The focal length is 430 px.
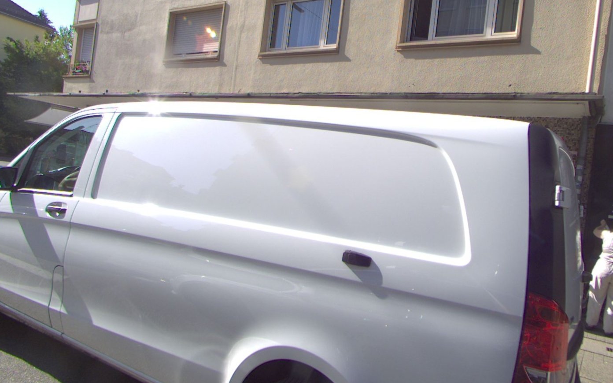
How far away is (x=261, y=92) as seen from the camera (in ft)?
34.4

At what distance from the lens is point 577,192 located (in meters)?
1.40

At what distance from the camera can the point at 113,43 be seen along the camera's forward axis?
14.4 m

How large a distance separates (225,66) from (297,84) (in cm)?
247

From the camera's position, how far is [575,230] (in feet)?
4.77

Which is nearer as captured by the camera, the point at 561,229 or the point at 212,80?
the point at 561,229

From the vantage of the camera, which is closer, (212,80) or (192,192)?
(192,192)

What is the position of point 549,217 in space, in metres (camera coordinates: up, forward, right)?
(-0.09, 1.42, 0.83)

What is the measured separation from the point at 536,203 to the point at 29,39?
2030 inches

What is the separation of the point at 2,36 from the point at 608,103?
4922 centimetres

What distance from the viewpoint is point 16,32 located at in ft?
140

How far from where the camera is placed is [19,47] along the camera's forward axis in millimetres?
42922

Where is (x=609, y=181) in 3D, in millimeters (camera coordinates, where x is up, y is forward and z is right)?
(147, 6096, 4549)

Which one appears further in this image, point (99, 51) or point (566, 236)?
point (99, 51)

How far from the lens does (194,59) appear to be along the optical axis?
12.0 m

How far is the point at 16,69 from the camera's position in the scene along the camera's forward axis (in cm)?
3683

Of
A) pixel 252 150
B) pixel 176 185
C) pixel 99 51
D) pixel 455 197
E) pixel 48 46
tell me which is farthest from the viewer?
pixel 48 46

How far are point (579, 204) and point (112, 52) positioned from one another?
15.4 metres

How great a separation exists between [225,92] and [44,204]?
8.42 meters

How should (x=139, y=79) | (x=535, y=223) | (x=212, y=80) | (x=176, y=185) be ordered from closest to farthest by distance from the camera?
(x=535, y=223) → (x=176, y=185) → (x=212, y=80) → (x=139, y=79)

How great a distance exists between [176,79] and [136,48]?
2.31 m

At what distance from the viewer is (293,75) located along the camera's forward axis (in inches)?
392

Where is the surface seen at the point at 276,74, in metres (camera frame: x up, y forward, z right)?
(2.63, 10.23, -0.67)
